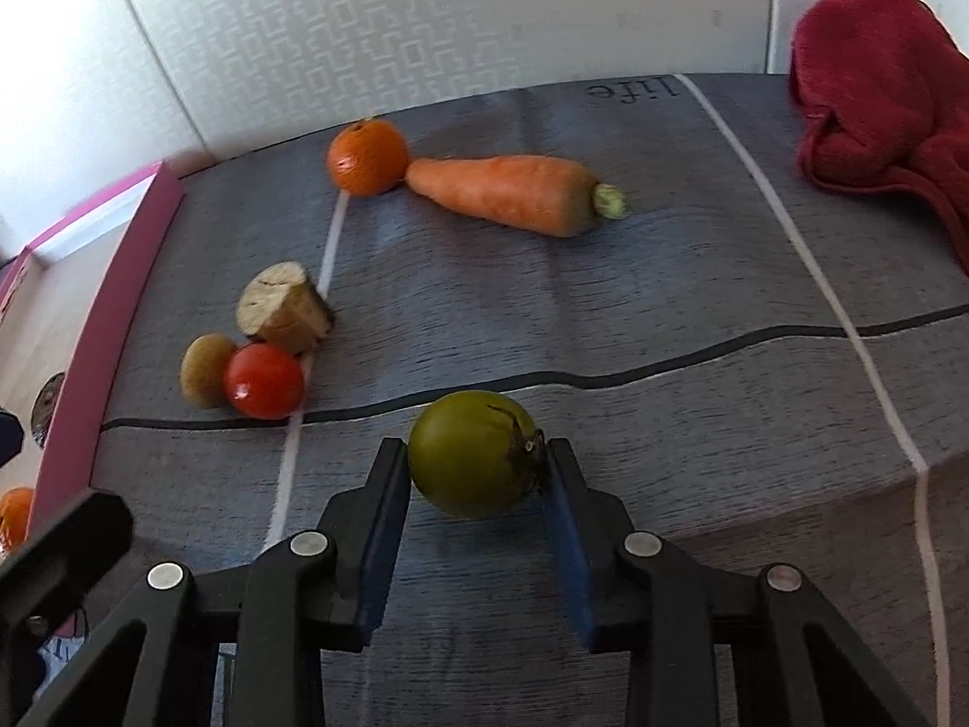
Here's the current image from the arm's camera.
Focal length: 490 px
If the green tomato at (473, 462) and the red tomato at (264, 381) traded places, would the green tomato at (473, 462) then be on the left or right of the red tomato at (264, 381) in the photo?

Left.

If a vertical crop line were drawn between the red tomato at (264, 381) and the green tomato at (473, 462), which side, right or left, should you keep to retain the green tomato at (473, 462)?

Right.

